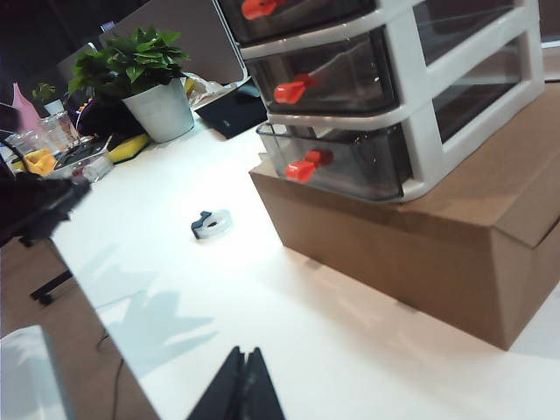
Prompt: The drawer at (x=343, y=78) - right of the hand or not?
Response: Yes.

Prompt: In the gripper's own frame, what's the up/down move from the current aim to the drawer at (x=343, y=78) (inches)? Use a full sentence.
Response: To bring the jaws onto the drawer at (x=343, y=78) vertically in the wrist view, the gripper should travel 1.1 inches up.

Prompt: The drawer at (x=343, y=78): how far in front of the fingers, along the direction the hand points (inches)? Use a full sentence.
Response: The approach-axis offset between the TCP and the drawer at (x=343, y=78) is 6.5 inches.

